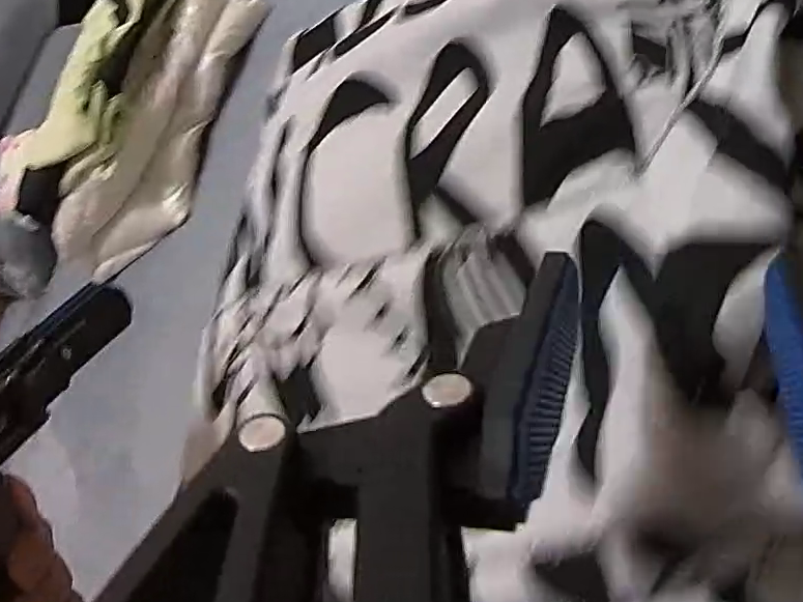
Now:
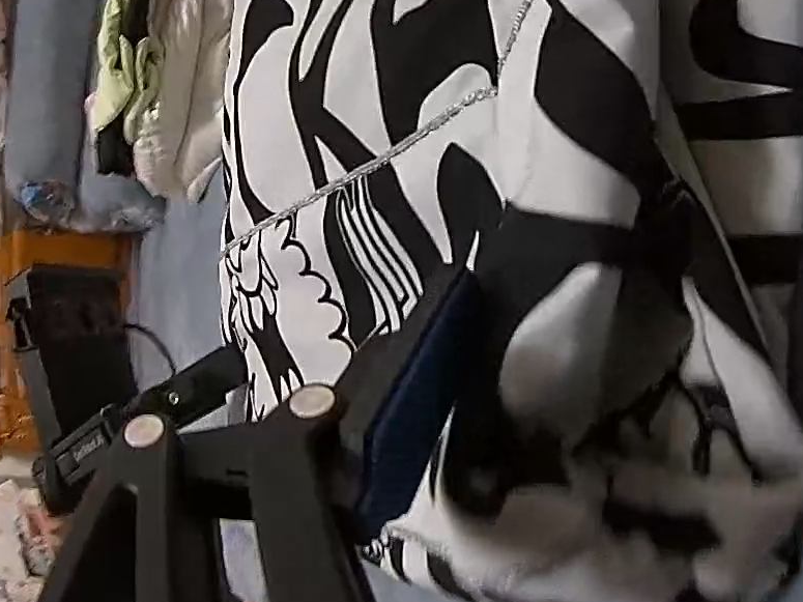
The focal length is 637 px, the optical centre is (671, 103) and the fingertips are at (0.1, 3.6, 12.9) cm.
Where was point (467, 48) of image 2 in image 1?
[610, 151]
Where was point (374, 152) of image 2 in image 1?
[499, 218]
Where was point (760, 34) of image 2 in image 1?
out of view
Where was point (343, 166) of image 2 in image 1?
[457, 227]
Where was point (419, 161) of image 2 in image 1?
[554, 227]
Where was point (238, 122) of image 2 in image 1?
[307, 180]
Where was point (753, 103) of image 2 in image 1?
out of view
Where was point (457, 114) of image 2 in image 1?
[595, 197]
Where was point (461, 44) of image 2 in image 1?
[604, 148]
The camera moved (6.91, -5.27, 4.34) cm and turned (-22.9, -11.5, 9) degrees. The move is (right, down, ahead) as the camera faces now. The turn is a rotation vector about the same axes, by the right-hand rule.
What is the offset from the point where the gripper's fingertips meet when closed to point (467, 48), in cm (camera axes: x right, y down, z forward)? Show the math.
Match in image 1: (610, 151)
Lens distortion: small
Without the rotation = (610, 151) rotated by (22.9, 11.5, -9) degrees = (727, -112)
Parallax in x = 727 - 467 = 260 px
Pixels from centre = 727 - 671 = 56 px
Depth = (focal length * move right - pixels from centre * move ahead) / parallax = (637 * 6.91 - 56 * 4.34) / 260 = (4401.67 - 243.04) / 260 = 4158.63 / 260 = 16.0 cm
Right of the camera: about -5.3 cm
Down from the camera: about -1.4 cm
From the fingertips = (right, down, depth) - fingertips = (-5.3, -1.4, 16.0) - (0.1, 3.6, 12.9) = (-5.4, -5.0, 3.1) cm
Between the fingers? no
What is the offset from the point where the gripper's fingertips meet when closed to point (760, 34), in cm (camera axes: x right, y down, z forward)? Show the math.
Match in image 1: out of view, so can't triangulate
Depth: about 13.0 cm
Right of the camera = (x - centre x) * depth / focal length = (760 - 671) * 13.0 / 637 = 1.8 cm
Down from the camera = (y - centre y) * depth / focal length = (34 - 103) * 13.0 / 637 = -1.4 cm
From the fingertips = (right, down, depth) - fingertips = (1.8, -1.4, 13.0) - (0.1, 3.6, 12.9) = (1.7, -5.0, 0.1) cm
Between the fingers? no
